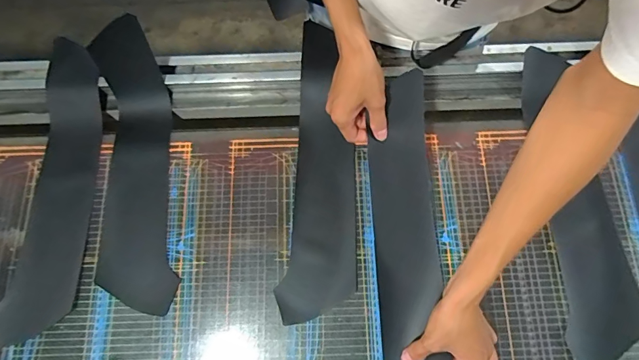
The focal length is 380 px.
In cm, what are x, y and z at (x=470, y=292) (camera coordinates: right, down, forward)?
(16.9, 12.5, 41.8)

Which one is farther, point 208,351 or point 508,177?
point 208,351

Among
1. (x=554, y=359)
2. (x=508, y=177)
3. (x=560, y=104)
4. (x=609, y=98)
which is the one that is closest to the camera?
(x=609, y=98)

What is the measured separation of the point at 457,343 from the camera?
1.451 feet

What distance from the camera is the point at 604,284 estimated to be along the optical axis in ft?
1.722

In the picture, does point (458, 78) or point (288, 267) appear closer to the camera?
point (288, 267)

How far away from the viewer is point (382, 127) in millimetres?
518

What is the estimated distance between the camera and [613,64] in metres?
0.288

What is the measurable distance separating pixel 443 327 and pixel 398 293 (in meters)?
0.079

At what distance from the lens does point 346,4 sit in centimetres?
43.8

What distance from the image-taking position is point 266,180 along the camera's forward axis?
576 millimetres

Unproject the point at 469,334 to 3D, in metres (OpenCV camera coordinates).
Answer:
(0.174, 0.178, 0.435)

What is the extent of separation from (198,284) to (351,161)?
288 millimetres

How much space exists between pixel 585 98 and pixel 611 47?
5.2 centimetres

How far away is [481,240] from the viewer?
41.9 cm

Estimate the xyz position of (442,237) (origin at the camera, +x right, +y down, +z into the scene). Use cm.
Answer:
(18.0, 8.4, 54.9)

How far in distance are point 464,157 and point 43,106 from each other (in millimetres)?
673

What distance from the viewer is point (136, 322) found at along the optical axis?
1.718ft

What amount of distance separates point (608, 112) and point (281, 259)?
413 millimetres

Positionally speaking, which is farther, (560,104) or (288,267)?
(288,267)

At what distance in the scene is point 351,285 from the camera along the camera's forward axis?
0.533 metres

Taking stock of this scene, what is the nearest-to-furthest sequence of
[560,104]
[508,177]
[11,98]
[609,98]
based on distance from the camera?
[609,98] < [560,104] < [508,177] < [11,98]

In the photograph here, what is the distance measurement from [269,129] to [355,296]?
0.287 meters
